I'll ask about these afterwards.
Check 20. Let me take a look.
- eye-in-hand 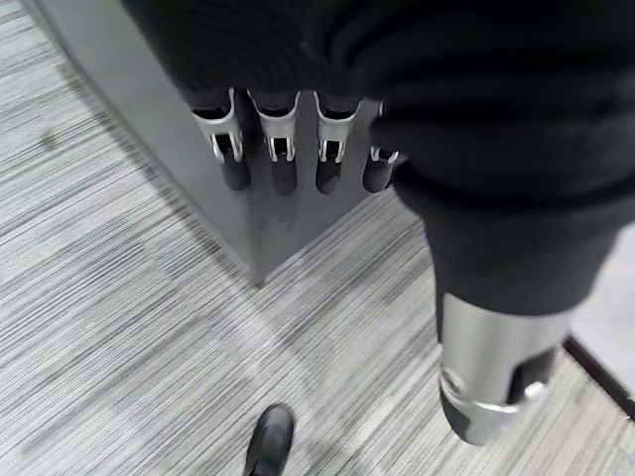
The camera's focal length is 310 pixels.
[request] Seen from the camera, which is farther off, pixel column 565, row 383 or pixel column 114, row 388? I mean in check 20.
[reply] Pixel column 565, row 383
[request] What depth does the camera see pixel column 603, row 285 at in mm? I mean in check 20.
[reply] 568 mm
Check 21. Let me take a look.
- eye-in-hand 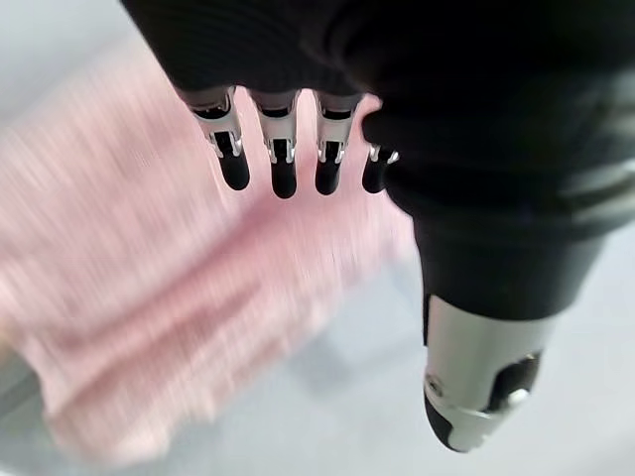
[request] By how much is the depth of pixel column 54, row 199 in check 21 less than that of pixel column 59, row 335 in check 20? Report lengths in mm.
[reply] 311 mm
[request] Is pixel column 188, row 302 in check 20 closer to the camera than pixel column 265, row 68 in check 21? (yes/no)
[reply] No
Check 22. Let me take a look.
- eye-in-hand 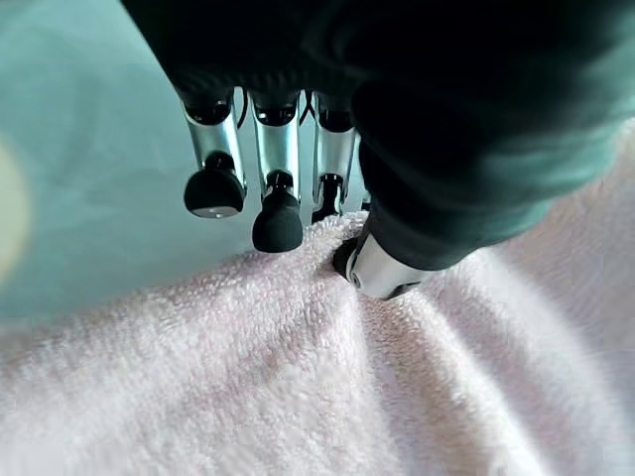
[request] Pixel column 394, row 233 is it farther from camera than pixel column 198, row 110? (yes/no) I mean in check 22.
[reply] No
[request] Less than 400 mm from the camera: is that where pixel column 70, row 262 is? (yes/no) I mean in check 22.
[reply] Yes
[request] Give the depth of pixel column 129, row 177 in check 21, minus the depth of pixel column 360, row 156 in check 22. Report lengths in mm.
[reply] 187 mm
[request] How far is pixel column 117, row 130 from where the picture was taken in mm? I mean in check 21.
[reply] 257 mm
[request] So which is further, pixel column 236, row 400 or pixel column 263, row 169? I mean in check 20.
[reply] Pixel column 236, row 400
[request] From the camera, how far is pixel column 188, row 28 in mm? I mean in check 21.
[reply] 77 mm
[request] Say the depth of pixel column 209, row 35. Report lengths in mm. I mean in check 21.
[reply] 77 mm
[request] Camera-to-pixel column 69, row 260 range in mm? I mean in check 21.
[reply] 268 mm
